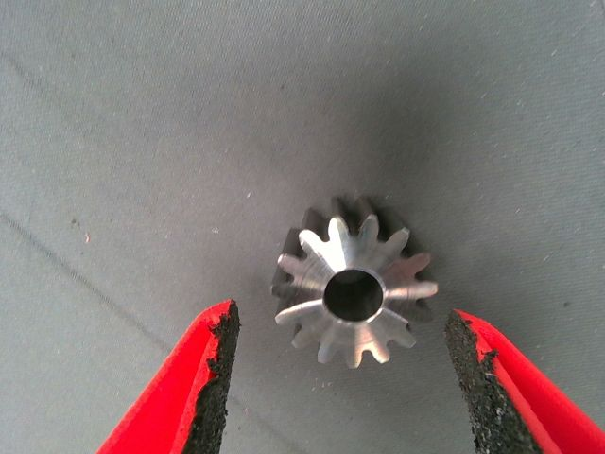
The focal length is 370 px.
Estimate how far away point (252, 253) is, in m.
0.117
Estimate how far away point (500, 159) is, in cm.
10.5
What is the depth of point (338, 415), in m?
0.131
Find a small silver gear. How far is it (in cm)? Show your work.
Location: (328, 288)
Edge pixels: (290, 324), (424, 253)
Size in the image = √((424 − 290)² + (324 − 253)²) = 152 px
Physical size ≈ 3.9 cm
Depth = focal length × physical size / size in the image = 370 × 3.9 / 152 = 9.5 cm
